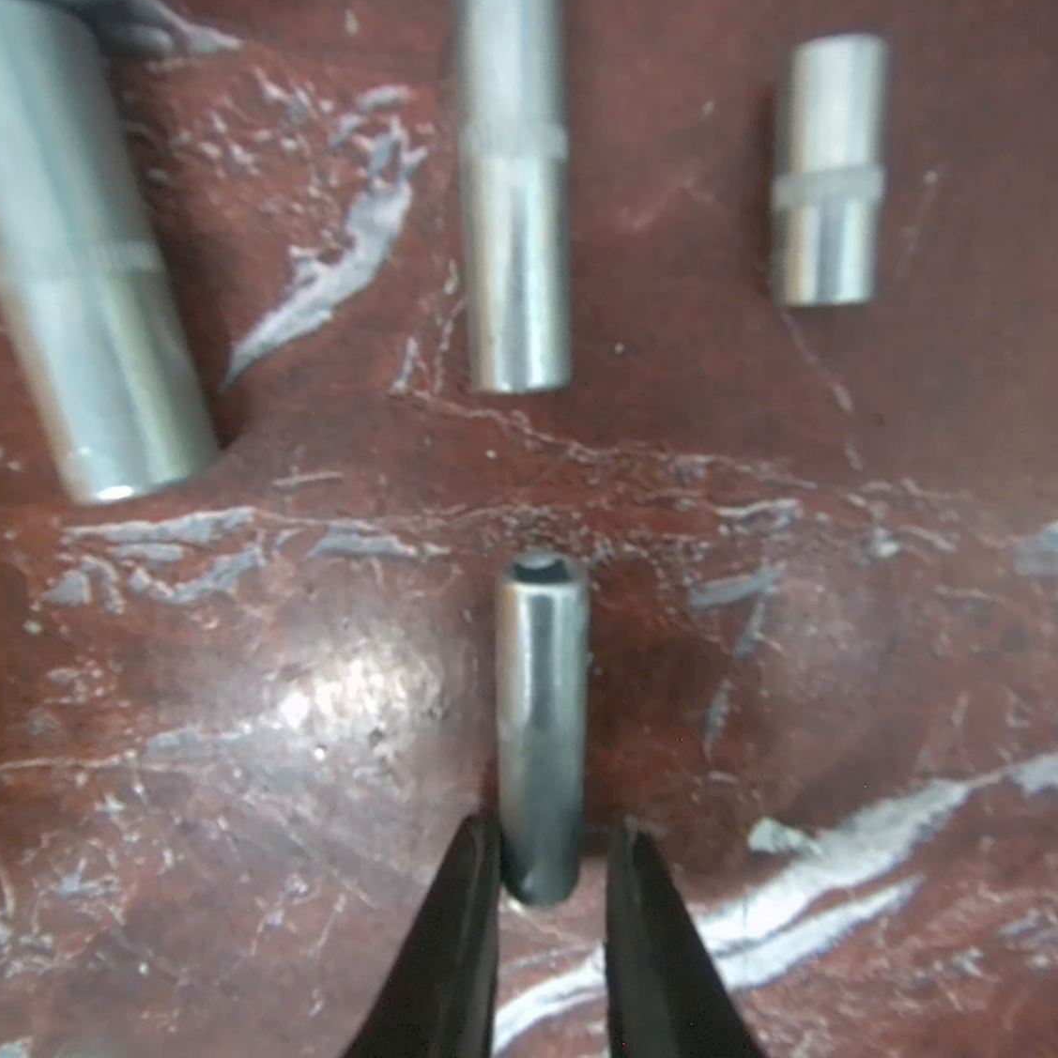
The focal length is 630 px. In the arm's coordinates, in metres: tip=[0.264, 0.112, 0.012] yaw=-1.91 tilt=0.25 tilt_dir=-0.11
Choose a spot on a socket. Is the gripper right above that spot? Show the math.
Socket: at (542, 713)
Where the gripper would land: (551, 846)
Error right in the image ≈ -0.002 m
Error up in the image ≈ 0.023 m
Image right, in the arm's axes = (cos(yaw), sin(yaw)) = (cos(-1.91), sin(-1.91)) = (-0.333, -0.943)
Image up, in the arm's axes = (-sin(yaw), cos(yaw)) = (0.943, -0.333)
Move = error right · image right + error up · image up = -0.002 · (-0.333, -0.943) + 0.023 · (0.943, -0.333) = (0.022, -0.006) m
Target = tip + move = (0.264, 0.112) + (0.022, -0.006) = (0.286, 0.106) m
Length of the move = √(0.022² + (-0.006)²) = 0.023 m
Lined up (within 0.02 m)? 0.023 ≥ 0.02, so no
